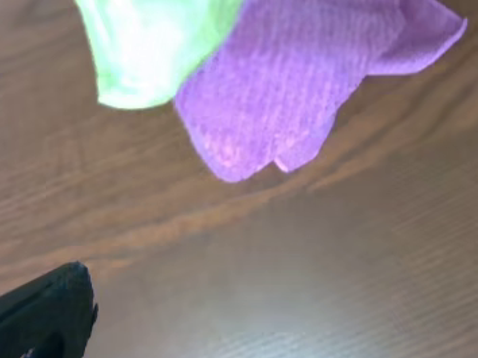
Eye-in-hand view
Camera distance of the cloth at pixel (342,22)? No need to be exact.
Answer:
0.27 metres
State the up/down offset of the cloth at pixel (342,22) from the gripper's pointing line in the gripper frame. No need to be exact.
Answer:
up: 0.03 metres
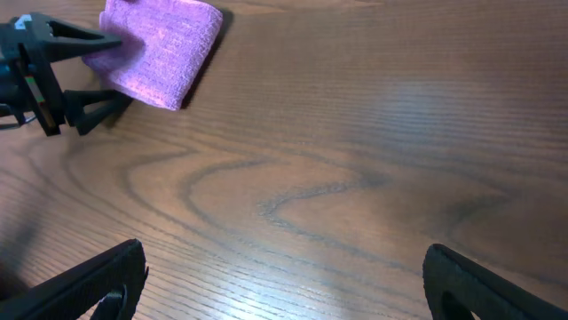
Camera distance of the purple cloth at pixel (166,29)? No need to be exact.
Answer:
0.34 metres
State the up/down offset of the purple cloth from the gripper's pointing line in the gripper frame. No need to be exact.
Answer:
up: 0.07 metres
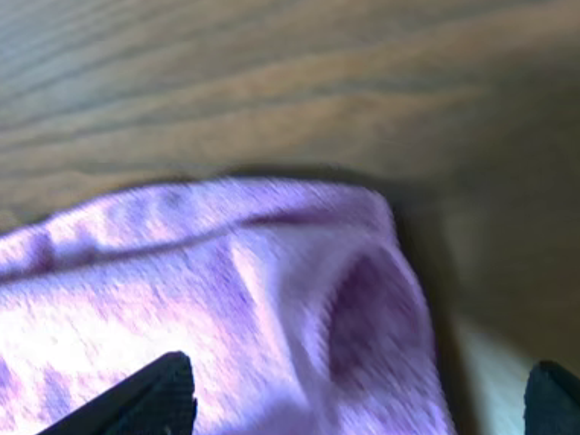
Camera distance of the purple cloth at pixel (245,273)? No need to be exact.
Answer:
0.14 metres
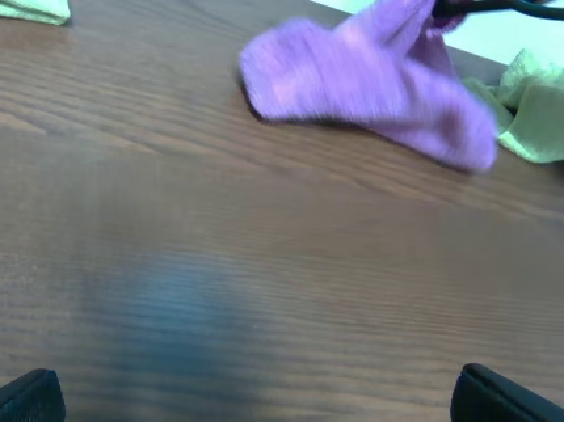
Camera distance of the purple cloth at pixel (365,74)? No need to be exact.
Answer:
0.37 metres
